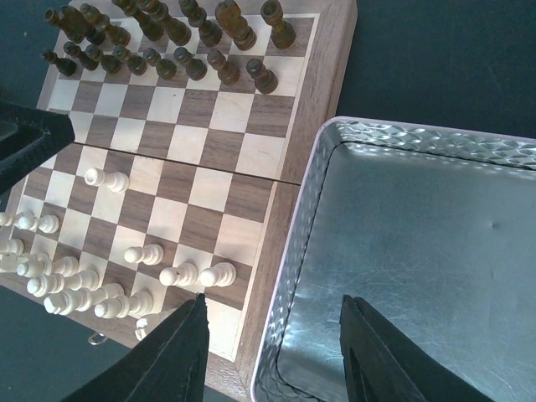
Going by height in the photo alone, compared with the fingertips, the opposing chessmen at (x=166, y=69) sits higher.
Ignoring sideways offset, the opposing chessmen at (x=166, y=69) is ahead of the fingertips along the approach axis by 20.3 cm.
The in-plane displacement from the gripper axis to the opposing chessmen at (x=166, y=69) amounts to 8.4 cm to the left and 5.4 cm up.
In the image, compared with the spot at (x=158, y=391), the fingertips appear higher.
